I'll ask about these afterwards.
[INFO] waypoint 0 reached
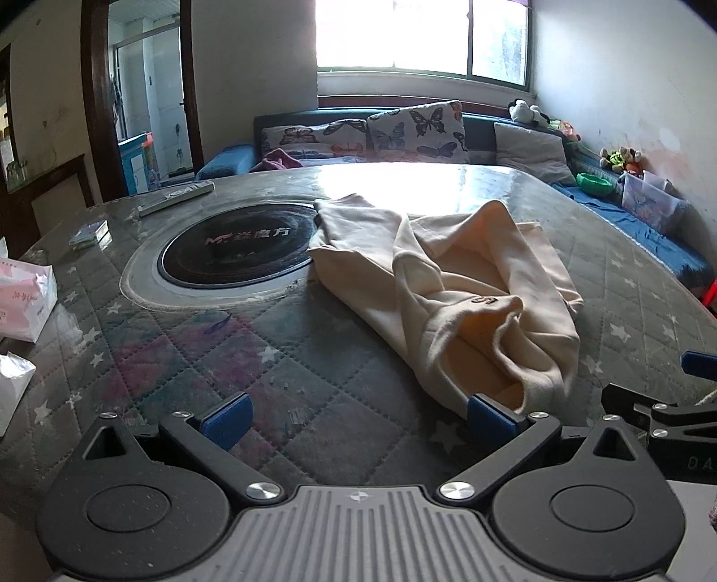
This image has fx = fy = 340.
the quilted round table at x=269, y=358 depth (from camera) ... 23.1 centimeters
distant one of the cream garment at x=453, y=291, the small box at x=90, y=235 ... the small box
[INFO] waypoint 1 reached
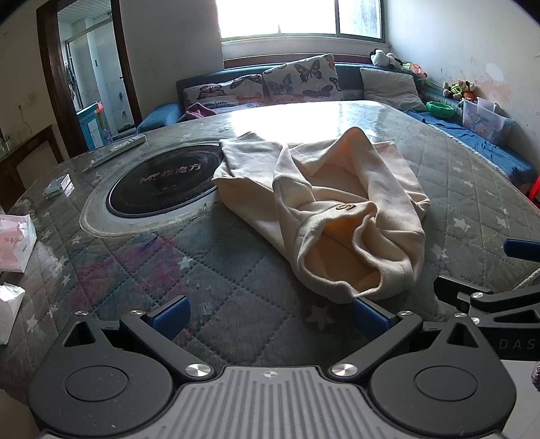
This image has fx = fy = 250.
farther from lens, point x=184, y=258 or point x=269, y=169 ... point x=269, y=169
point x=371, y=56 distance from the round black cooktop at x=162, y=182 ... 260.0 centimeters
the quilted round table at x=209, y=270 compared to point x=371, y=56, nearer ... the quilted round table at x=209, y=270
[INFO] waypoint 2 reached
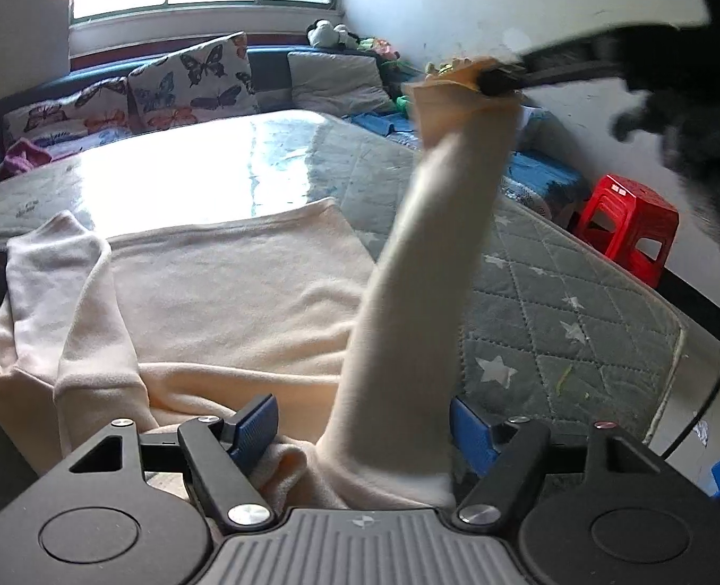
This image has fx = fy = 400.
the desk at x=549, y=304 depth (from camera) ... 28.3 centimeters
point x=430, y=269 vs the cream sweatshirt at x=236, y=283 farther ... the cream sweatshirt at x=236, y=283
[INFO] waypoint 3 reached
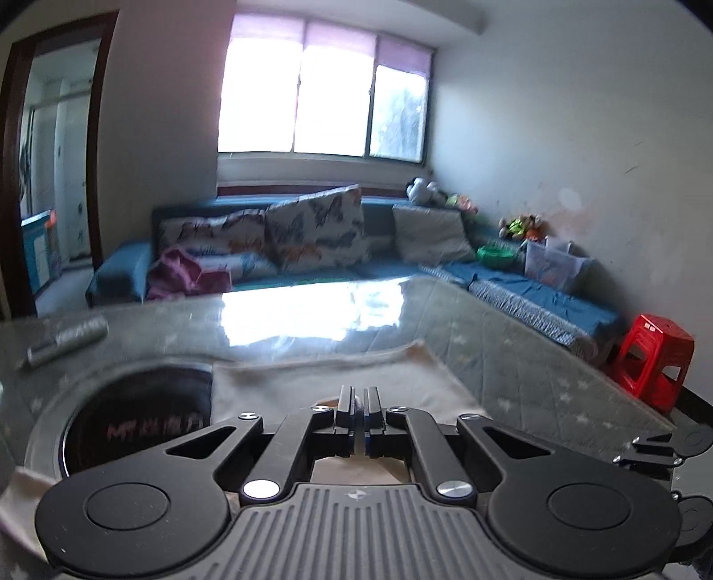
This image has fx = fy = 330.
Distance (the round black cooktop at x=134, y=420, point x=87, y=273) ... 328.4 centimeters
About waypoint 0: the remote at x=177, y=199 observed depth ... 52.4 centimeters
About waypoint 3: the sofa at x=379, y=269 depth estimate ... 194.2 centimeters
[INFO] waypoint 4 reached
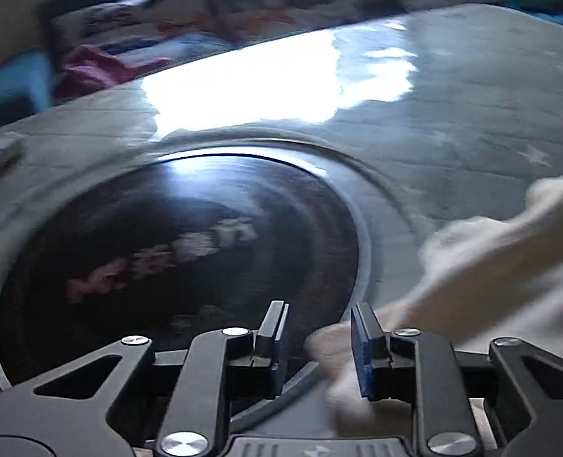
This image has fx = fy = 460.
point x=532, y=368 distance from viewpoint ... 8.3 centimeters
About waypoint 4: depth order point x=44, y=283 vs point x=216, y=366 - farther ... point x=44, y=283
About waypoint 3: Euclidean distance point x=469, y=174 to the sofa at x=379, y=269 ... 148.1 centimeters
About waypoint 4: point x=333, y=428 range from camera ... 16.3 centimeters
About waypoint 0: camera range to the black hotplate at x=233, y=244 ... 38.4 centimeters
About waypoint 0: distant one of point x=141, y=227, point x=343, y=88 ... point x=343, y=88
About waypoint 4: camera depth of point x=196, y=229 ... 28.5 centimeters
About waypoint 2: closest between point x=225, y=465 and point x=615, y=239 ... point x=225, y=465
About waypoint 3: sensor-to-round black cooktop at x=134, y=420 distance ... 28.5 centimeters
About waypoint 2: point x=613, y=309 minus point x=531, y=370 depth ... 6.7 centimeters
